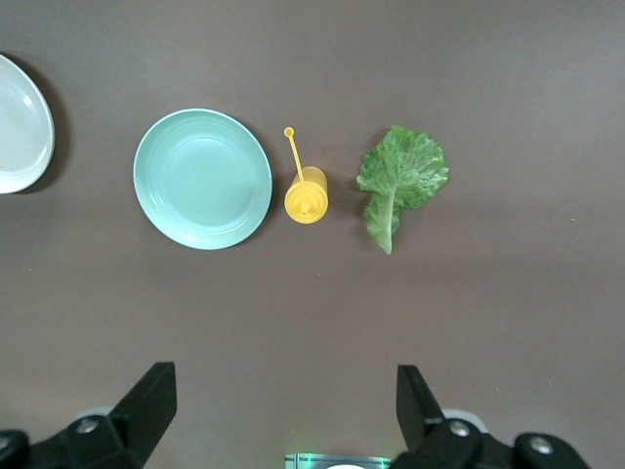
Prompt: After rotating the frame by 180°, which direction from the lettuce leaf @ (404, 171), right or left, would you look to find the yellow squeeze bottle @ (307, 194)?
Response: right

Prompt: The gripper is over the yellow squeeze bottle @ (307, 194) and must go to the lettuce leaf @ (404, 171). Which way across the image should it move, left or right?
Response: right

